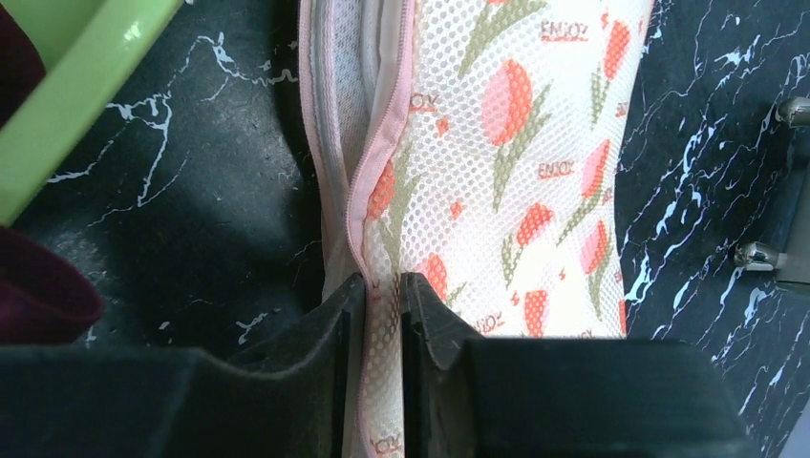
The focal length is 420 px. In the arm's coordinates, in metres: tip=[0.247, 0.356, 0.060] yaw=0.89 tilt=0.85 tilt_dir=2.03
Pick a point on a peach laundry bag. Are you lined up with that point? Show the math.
Peach laundry bag: pixel (465, 93)
Spot straight below the gripper: (382, 280)
Gap right in the picture: about 0.028 m
Gap up in the picture: about 0.066 m
Picture right, in the arm's axes = (cos(yaw), sin(yaw)) = (cos(0.89), sin(0.89)) = (0.629, 0.777)
Picture up, in the arm's axes = (-sin(yaw), cos(yaw)) = (-0.777, 0.629)
Move = gap right * picture right + gap up * picture up = 0.028 * (0.629, 0.777) + 0.066 * (-0.777, 0.629) = (-0.034, 0.063) m
New position = tip + move = (0.247, 0.356) + (-0.034, 0.063) = (0.213, 0.419) m
Distance to move = sqrt((-0.034)^2 + 0.063^2) = 0.072 m
Lined up (within 0.02 m)? 0.072 >= 0.02, so no
